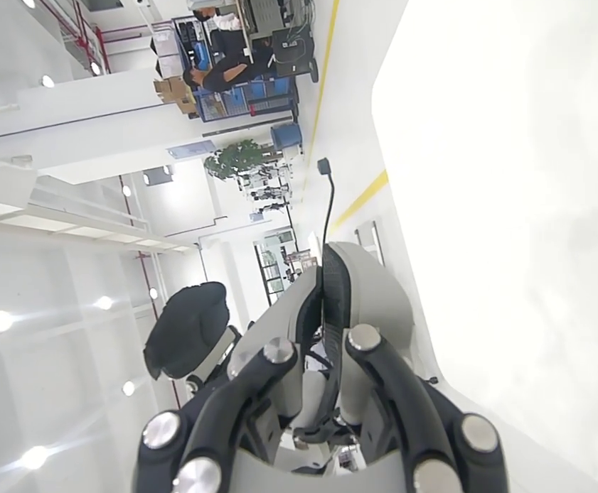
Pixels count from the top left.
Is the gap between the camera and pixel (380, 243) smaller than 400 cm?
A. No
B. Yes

B

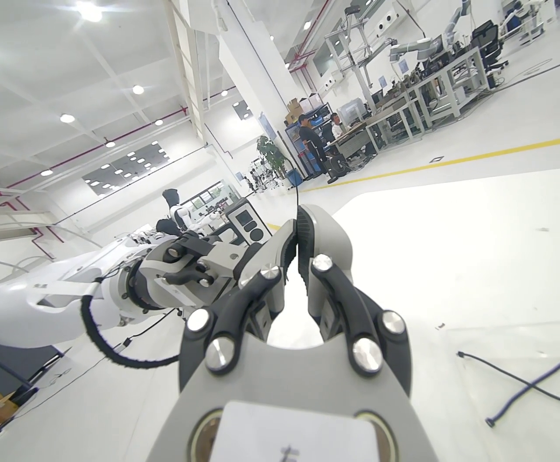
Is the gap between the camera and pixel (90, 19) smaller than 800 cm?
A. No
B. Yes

B

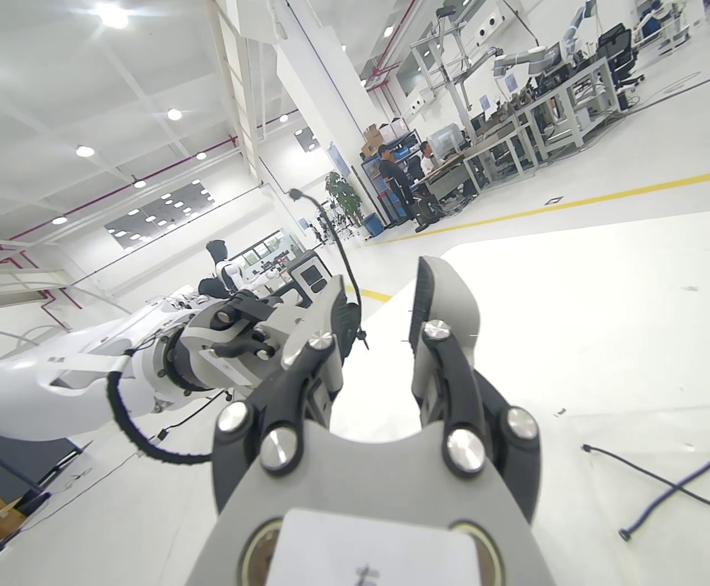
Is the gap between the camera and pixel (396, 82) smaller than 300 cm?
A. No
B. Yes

A

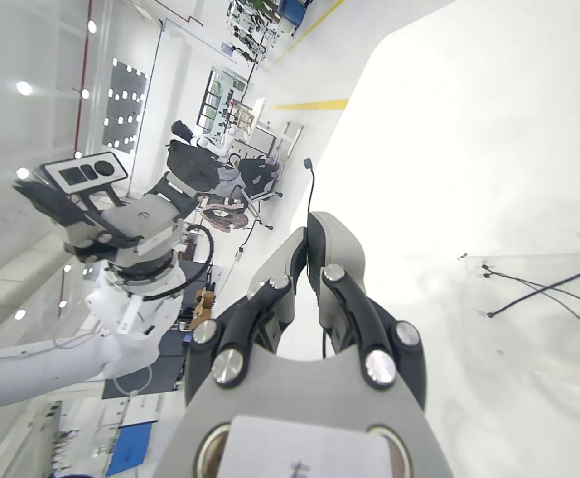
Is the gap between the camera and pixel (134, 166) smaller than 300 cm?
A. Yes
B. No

B

